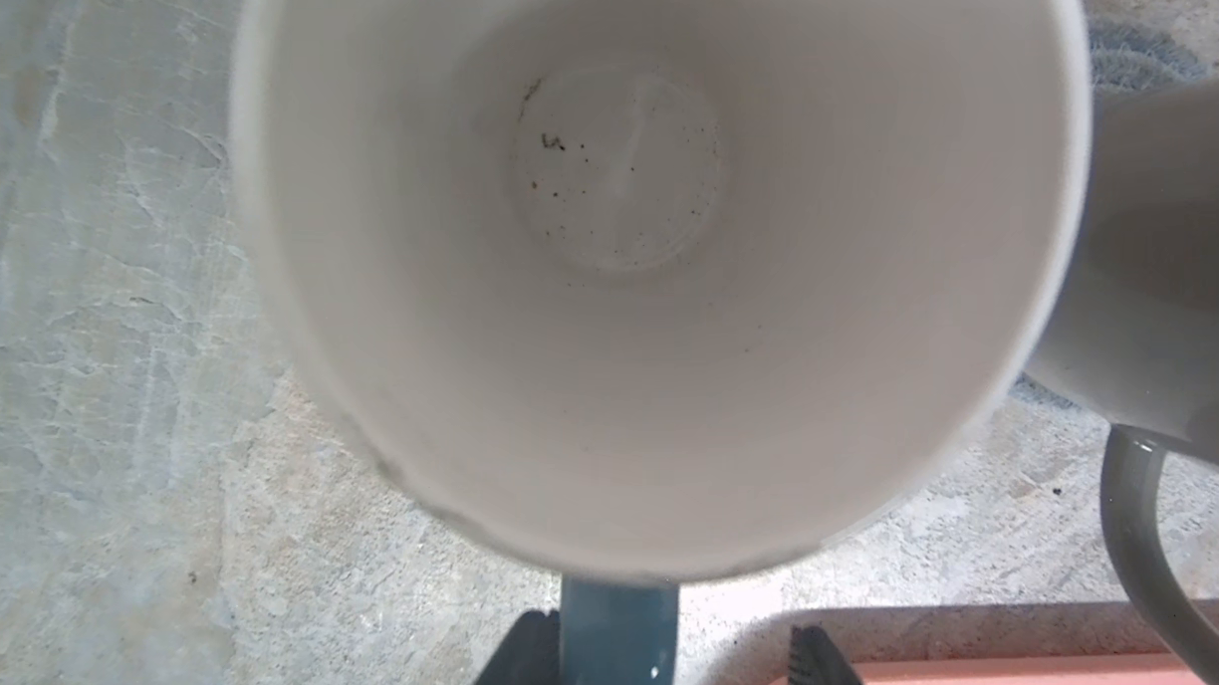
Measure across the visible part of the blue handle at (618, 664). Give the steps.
True span ≈ 1.4 cm
Edges: (560, 662), (672, 667)
Span in pixels = √((672 - 560)² + (667 - 662)²) = 112 px
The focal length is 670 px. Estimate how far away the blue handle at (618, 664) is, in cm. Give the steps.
Depth = focal length × true span / span in pixels = 670 × 1.4 / 112 = 8.4 cm
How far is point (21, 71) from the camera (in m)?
0.152
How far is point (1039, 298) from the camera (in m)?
0.066
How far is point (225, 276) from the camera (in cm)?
16.3
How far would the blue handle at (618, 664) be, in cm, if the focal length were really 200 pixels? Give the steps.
Depth = focal length × true span / span in pixels = 200 × 1.4 / 112 = 2.5 cm
